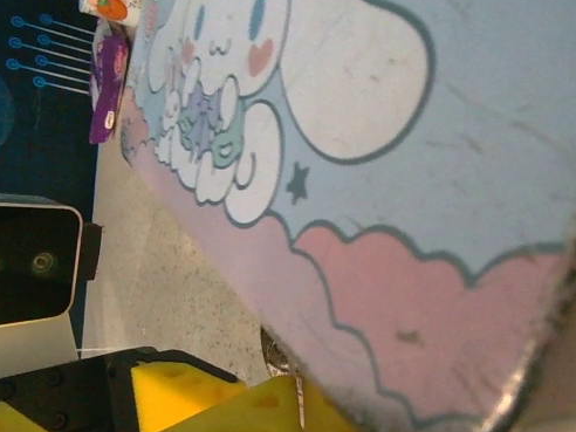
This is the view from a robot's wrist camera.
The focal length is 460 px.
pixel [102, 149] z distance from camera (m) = 0.685
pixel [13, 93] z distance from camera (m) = 0.730
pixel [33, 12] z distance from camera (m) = 0.761
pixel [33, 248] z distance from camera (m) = 0.159
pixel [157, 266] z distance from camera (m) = 0.377
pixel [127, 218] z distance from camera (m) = 0.496
